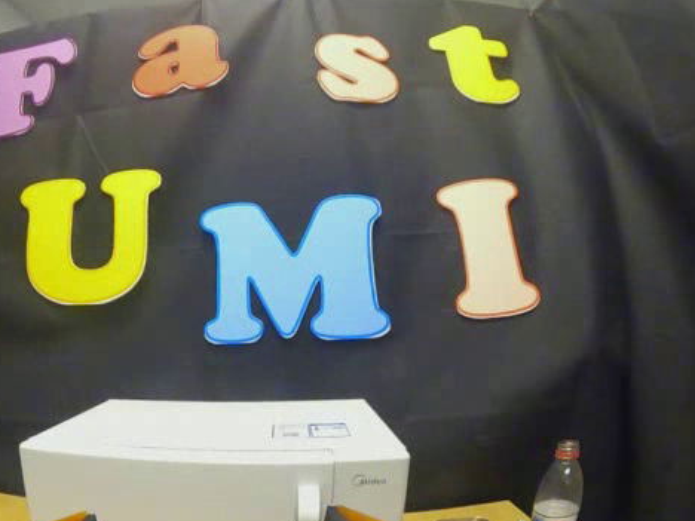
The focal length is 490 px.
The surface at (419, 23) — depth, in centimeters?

That's 107.3 cm.

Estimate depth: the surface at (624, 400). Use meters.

0.811 m, roughly.

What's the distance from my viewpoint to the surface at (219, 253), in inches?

Approximately 35.2 in.

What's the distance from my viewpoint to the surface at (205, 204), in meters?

The depth is 0.921 m.

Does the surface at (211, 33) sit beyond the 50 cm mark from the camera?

Yes

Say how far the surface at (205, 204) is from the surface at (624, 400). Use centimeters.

I'd say 93.7 cm.

